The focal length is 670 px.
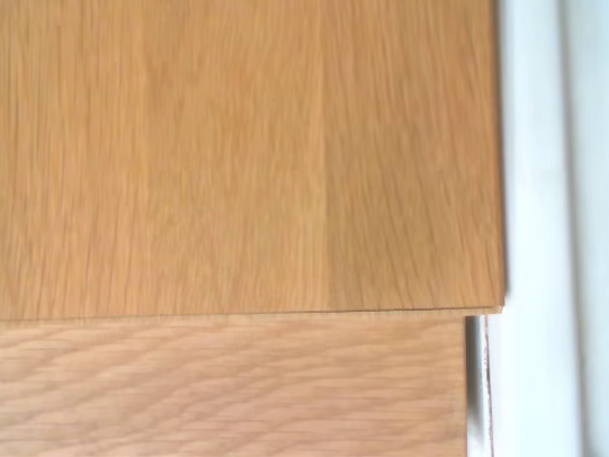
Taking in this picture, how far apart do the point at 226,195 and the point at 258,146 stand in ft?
0.054

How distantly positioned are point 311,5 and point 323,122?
34mm

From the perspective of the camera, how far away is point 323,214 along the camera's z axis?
0.189 metres

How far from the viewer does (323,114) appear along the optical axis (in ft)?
0.625

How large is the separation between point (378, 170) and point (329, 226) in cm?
2.1

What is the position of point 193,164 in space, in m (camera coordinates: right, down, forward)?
(-0.032, -0.018, 0.191)

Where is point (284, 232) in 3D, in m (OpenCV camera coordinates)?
(-0.006, 0.001, 0.189)

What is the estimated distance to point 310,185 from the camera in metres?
0.190

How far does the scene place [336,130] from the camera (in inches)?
7.49

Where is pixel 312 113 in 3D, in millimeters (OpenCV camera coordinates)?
(2, -33, 191)

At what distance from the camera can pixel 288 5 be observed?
0.192 meters

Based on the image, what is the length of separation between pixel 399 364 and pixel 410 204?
5.8cm

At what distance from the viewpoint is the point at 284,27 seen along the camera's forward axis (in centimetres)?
19.2

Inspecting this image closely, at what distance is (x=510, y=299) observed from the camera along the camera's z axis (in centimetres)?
19.0

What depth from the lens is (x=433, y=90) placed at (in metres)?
0.191

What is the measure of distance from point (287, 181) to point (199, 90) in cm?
3.6

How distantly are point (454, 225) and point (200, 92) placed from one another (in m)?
0.081

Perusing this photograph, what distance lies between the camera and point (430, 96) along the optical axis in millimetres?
191
